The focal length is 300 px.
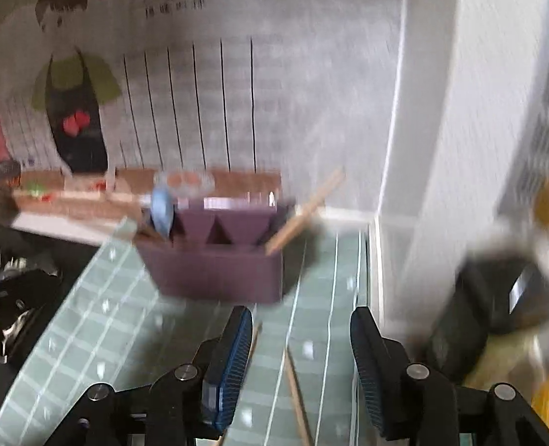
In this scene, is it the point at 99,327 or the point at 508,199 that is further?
the point at 99,327

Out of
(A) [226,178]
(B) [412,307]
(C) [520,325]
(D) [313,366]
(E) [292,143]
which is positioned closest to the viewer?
(C) [520,325]

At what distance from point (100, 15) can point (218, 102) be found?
0.259 metres

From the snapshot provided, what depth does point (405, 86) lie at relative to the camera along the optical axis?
0.299 metres

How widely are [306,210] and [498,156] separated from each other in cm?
19.4

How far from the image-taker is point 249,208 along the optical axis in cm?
39.0

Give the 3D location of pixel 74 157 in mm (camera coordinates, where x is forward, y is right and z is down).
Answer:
(509, -407, -135)

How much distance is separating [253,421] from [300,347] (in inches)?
4.20

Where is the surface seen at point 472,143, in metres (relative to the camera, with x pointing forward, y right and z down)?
(0.165, 0.130, -0.055)

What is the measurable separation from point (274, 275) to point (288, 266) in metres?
0.100

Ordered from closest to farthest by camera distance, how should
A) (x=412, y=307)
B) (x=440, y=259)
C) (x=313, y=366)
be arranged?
(x=440, y=259) → (x=412, y=307) → (x=313, y=366)

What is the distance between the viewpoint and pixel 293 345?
34.2 cm

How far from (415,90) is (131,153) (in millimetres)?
441

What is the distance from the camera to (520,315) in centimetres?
13.2

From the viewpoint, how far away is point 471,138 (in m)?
0.164

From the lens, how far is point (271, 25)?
317 mm

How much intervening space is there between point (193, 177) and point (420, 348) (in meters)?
0.408

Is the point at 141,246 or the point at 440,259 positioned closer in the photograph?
the point at 440,259

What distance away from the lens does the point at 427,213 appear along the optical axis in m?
0.205

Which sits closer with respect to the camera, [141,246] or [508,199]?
[508,199]

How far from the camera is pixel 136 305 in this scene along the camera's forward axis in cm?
39.8

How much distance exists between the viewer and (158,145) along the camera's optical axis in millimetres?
456

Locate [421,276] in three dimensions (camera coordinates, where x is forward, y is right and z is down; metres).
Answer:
(0.241, 0.128, 0.047)
